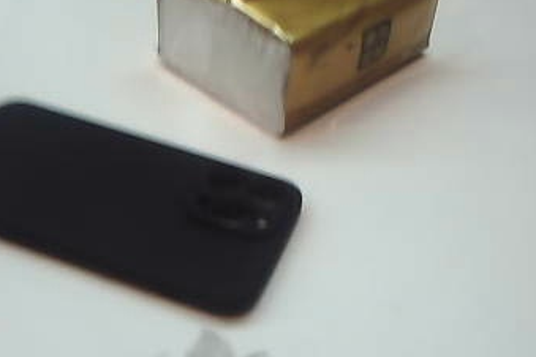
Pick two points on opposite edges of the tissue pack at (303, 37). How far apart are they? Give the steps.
Physical size ≈ 15.5 cm
Endpoints: (159, 15), (416, 55)
Apparent size = √((416 - 159)² + (55 - 15)²) = 260 px
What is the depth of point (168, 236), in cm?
29.7
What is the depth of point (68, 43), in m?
0.430
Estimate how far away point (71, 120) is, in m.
0.353
